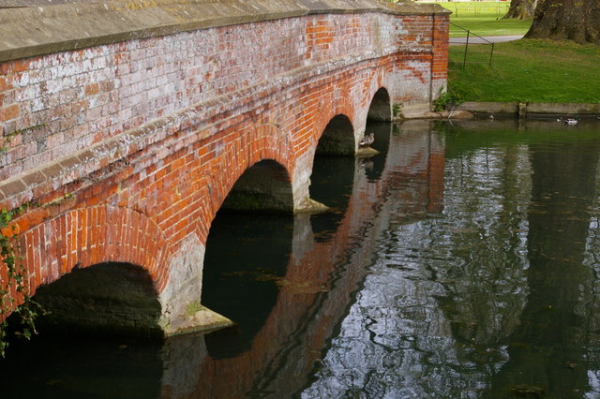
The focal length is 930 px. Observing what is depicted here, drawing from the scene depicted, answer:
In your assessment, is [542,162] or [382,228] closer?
[382,228]

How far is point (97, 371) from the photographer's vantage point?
26.5 feet

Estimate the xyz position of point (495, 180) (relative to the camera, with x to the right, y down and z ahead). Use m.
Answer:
(3.46, -0.34, 16.38)

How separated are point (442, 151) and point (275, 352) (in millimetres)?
11370

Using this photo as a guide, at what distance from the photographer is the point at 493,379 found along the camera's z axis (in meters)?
8.14

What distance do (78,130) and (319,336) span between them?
3661 millimetres

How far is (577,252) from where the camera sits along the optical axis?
12.0 metres

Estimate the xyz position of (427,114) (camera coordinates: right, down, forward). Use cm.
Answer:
(326, -218, 2377)

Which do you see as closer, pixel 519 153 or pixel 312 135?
pixel 312 135

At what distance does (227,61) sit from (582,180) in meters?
9.08

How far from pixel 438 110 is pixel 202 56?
52.7ft

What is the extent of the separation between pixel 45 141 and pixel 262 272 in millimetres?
5361

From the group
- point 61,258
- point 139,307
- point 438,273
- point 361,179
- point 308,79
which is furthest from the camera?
point 361,179

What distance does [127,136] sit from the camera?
704cm

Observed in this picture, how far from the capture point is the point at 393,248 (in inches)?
478

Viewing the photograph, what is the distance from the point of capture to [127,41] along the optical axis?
711 cm

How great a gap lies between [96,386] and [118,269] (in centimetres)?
100

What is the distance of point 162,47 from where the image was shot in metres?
7.79

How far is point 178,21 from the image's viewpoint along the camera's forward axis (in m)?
8.01

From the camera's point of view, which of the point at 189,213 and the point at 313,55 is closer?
the point at 189,213

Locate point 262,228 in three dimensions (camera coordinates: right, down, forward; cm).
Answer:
(-52, 40, 1305)

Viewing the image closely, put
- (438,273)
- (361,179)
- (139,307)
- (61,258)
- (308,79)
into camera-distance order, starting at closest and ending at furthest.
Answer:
1. (61,258)
2. (139,307)
3. (438,273)
4. (308,79)
5. (361,179)

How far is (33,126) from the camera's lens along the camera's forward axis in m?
5.85
